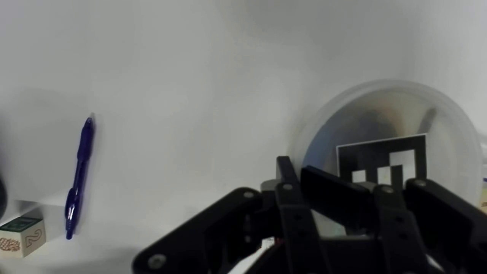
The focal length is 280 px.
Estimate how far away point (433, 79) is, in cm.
24.7
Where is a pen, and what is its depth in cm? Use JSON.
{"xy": [75, 194], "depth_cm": 30.6}
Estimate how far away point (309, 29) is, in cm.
25.0
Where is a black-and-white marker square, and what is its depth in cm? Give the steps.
Position in the image: (386, 161)
Endpoints: (338, 170), (426, 159)
Size in pixels = √((426 − 338)² + (170 − 159)²) = 89 px
Real size ≈ 6.1 cm
Distance from the camera = focal length × real size / size in pixels = 280 × 6.1 / 89 = 19.2 cm
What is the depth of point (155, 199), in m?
0.30
